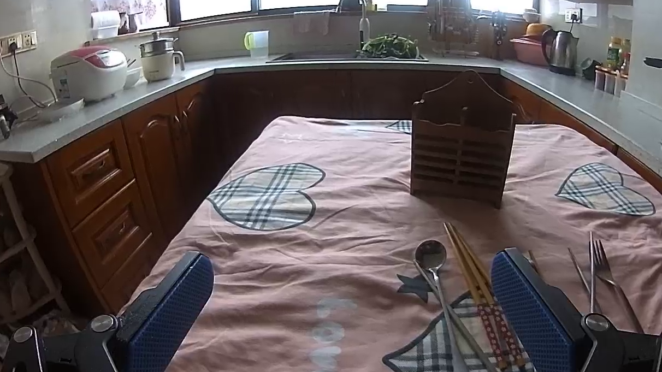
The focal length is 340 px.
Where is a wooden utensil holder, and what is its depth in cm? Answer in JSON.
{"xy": [461, 123], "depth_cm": 44.1}
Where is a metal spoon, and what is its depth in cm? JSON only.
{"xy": [431, 253], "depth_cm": 35.1}
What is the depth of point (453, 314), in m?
0.28
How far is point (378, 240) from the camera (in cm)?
39.8
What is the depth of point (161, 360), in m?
0.07
